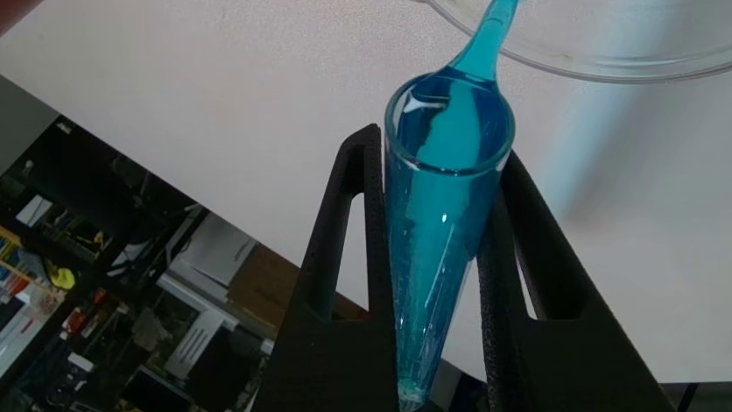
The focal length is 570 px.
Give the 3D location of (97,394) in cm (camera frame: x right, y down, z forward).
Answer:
(-114.3, 80.0, 248.4)

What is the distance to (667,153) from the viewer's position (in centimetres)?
17.6

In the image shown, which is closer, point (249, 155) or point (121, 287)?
point (249, 155)

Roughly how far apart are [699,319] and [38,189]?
176.9 centimetres

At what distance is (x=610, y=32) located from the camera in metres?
0.151

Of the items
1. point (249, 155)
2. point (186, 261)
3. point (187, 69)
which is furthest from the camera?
point (186, 261)

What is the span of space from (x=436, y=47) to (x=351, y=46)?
3.8 cm

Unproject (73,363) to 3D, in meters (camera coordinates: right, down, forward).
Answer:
(-1.193, 0.639, 2.374)

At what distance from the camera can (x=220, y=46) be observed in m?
0.260

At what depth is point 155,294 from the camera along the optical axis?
288.9cm

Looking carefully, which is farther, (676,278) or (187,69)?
(187,69)

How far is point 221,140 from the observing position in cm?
34.9

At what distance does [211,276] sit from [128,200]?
1122mm

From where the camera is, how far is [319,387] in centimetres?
7.5

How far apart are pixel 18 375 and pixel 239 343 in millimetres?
1653

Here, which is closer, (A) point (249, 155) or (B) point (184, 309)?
(A) point (249, 155)

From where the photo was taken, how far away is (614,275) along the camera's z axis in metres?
0.250

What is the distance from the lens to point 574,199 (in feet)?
0.720

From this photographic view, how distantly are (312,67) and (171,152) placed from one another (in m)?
0.215

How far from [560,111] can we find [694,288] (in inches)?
4.07

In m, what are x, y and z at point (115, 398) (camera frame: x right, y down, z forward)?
(-1.098, 0.837, 2.552)

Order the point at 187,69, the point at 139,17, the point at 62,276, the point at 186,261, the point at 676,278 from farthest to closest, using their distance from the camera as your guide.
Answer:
the point at 186,261 > the point at 62,276 > the point at 187,69 > the point at 139,17 > the point at 676,278

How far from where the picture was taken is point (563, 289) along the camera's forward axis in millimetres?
89
